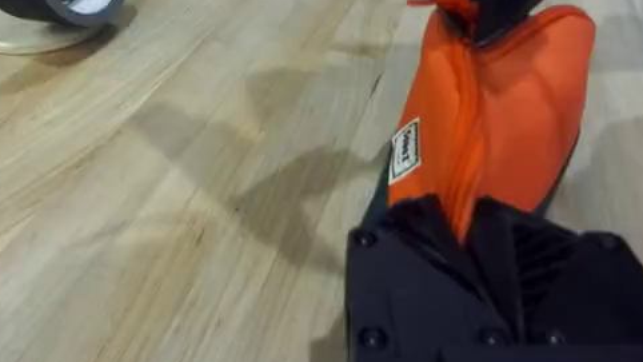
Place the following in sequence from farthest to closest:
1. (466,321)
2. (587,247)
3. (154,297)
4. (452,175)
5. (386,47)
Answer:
(386,47), (154,297), (452,175), (587,247), (466,321)

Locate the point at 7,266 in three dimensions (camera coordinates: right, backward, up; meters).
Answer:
(-0.145, -0.231, -0.039)

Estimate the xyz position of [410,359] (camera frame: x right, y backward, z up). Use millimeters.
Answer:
(22, -120, -44)

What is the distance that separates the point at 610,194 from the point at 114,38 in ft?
1.19

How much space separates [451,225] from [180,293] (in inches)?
5.14

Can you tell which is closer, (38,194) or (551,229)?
(551,229)

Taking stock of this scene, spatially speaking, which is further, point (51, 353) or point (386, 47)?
point (386, 47)

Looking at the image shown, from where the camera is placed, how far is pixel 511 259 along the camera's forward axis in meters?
0.15

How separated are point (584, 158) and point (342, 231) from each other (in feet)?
0.59

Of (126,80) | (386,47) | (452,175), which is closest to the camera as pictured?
(452,175)

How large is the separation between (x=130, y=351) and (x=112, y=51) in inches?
9.16

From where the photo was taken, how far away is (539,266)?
14.9cm

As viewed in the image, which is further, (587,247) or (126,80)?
(126,80)

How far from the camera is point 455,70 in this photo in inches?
8.57

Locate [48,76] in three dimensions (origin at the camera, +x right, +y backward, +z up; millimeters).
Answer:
(-181, -330, 69)

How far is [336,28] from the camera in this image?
0.41 meters

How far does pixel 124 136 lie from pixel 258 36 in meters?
0.14

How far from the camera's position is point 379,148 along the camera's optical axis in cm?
30.7

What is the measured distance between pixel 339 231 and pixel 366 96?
0.12 metres

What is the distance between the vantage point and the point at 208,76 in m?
0.34

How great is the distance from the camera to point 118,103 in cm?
31.6

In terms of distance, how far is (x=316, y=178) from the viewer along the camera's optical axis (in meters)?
0.28

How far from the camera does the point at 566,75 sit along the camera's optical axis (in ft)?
0.82
